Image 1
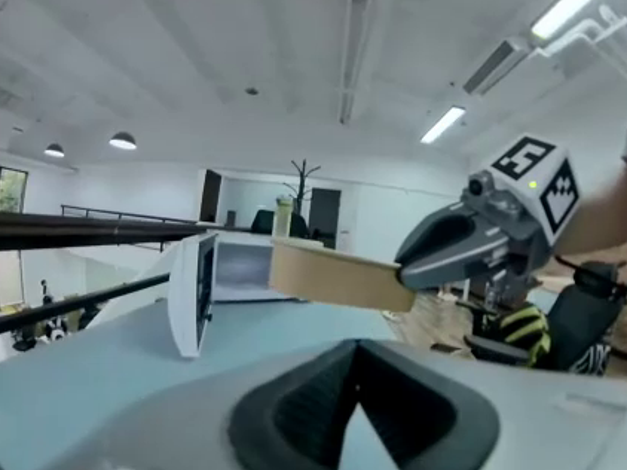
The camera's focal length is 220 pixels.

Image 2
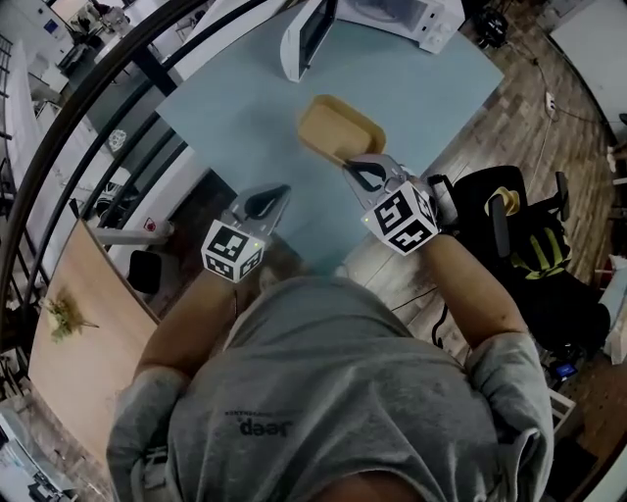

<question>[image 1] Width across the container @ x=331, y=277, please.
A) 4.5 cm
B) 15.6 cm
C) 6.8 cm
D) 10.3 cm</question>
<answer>A) 4.5 cm</answer>
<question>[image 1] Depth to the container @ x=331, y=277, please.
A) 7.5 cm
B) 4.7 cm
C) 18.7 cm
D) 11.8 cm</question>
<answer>C) 18.7 cm</answer>
